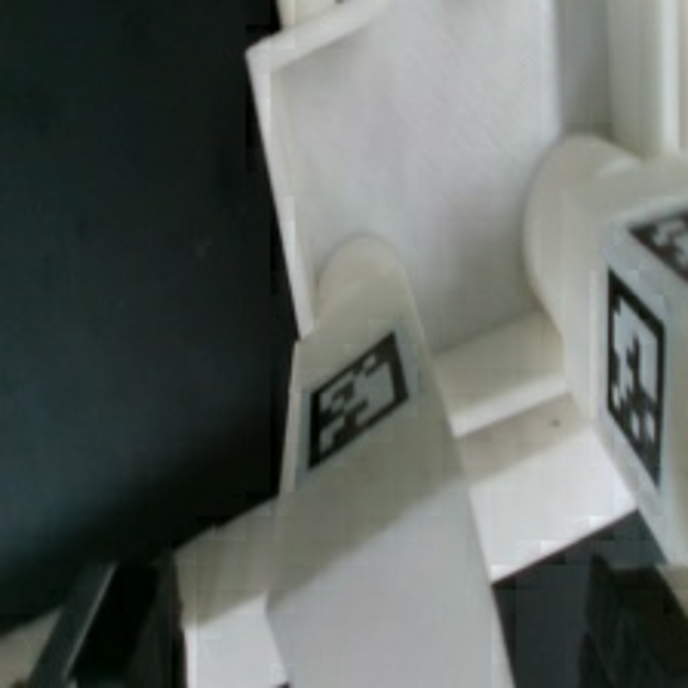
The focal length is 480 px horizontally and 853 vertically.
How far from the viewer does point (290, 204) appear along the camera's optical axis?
0.404 feet

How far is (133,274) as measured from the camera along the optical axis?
0.152 metres

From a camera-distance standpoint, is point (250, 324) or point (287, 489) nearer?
point (287, 489)

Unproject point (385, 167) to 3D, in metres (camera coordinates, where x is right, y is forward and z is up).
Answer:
(0.011, 0.149, 0.030)

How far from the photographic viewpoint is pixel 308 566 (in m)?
0.073

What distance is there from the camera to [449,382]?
6.00 inches

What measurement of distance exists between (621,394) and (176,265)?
12.5 cm

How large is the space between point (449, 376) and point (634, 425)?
0.187 feet

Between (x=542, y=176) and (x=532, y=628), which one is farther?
(x=532, y=628)

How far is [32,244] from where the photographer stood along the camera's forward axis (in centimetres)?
14.9

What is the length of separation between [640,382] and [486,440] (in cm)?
4.8

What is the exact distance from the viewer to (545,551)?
0.486ft

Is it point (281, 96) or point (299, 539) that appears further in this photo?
point (281, 96)

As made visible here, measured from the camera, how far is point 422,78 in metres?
0.144

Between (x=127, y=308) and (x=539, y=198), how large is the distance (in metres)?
0.129

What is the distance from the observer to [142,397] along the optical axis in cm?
16.1

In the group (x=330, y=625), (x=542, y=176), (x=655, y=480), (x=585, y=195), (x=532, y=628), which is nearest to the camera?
(x=330, y=625)

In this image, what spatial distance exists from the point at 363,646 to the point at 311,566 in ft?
0.035

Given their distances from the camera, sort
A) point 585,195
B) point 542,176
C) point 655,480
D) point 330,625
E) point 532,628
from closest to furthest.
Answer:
point 330,625 → point 655,480 → point 585,195 → point 542,176 → point 532,628

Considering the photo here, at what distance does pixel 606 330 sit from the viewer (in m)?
0.113

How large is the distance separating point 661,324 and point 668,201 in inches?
0.99

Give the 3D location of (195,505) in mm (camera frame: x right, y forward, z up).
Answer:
(-54, 170, -33)

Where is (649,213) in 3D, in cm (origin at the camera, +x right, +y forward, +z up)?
(6.6, 10.7, 1.5)
